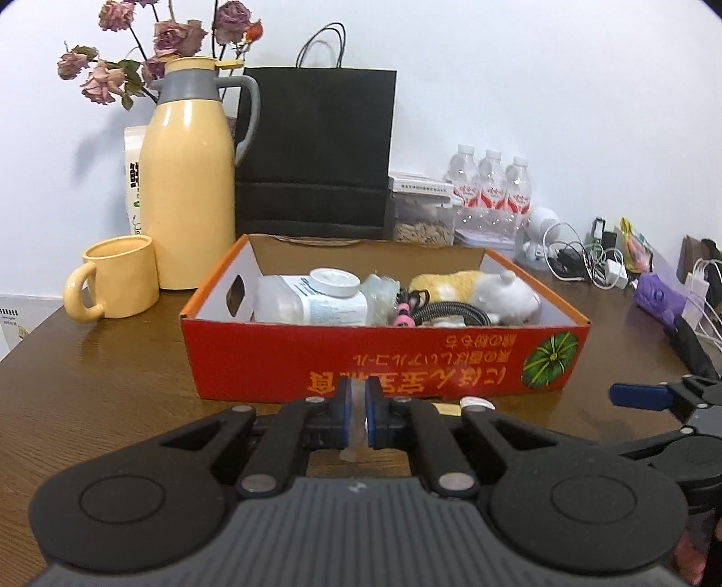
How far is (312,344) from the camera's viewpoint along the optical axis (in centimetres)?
21.5

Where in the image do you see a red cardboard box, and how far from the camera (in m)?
(361,361), 0.226 m

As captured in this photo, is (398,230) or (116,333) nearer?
(116,333)

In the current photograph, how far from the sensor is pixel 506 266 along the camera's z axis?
0.393 metres

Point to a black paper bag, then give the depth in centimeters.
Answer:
(316, 149), 49.3 centimeters

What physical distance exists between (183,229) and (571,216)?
80.6 cm

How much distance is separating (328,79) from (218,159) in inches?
8.93

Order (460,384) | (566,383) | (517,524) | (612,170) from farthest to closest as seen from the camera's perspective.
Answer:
1. (612,170)
2. (566,383)
3. (460,384)
4. (517,524)

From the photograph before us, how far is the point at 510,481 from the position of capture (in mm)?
56

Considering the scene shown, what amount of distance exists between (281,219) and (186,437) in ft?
1.616

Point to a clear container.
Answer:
[422, 217]

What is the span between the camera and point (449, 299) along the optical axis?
1.086 feet

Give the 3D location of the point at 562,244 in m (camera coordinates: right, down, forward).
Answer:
(0.471, -0.133, 0.671)

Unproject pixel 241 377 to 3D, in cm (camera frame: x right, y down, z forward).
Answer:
(-8.2, 5.4, 22.3)

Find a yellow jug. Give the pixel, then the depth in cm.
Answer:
(187, 194), 36.2 cm

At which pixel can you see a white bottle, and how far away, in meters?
(316, 298), 0.246 meters

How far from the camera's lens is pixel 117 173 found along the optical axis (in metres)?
0.553

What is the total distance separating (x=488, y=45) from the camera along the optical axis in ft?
1.674

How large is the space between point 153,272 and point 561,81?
87.2 centimetres

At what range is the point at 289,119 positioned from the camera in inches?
18.63

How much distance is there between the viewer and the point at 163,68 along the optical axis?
331 millimetres

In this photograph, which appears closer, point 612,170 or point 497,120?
point 497,120
